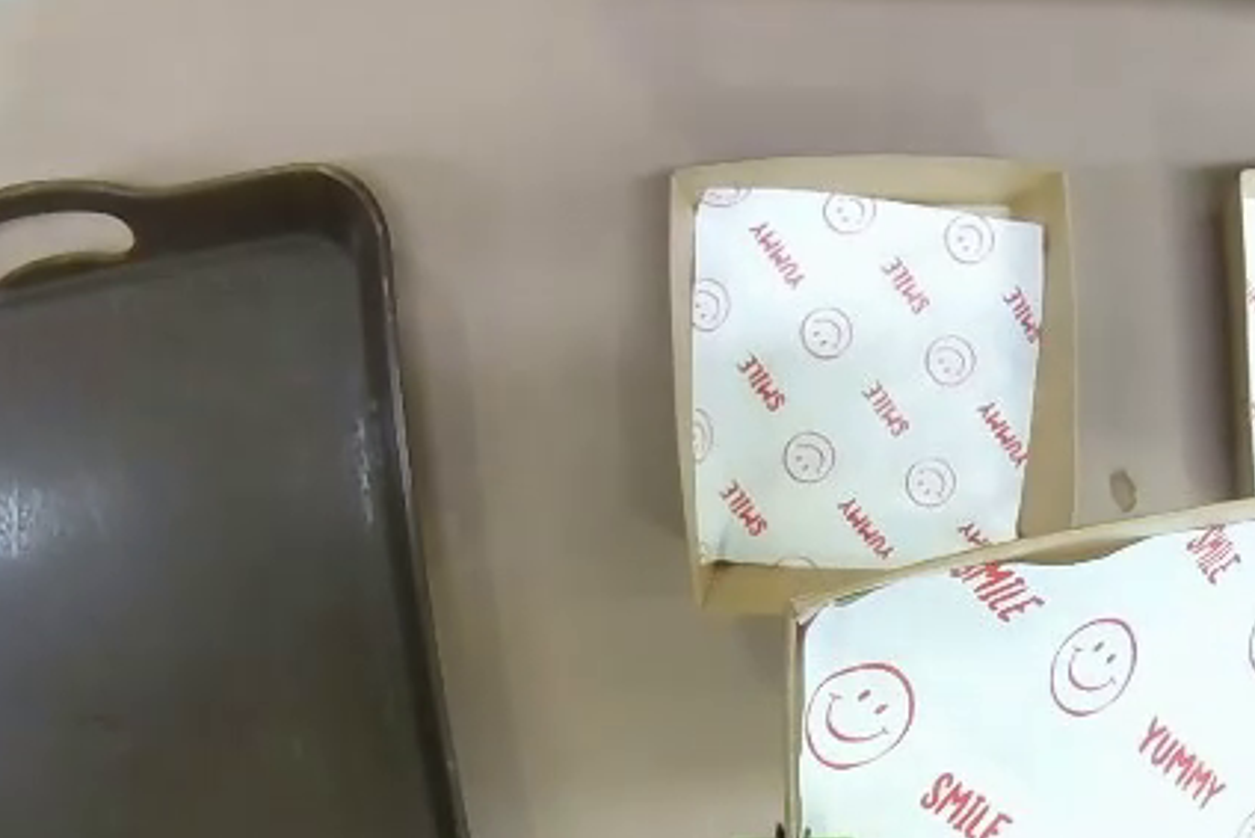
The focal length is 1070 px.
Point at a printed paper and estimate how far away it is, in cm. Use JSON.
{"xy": [865, 330], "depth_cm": 36.5}
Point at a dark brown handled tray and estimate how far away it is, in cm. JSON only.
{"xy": [149, 738], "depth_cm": 36.2}
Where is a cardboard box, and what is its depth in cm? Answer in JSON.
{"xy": [984, 188], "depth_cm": 35.5}
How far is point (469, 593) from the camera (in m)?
0.370
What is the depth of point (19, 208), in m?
0.289
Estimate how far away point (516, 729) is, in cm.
38.3
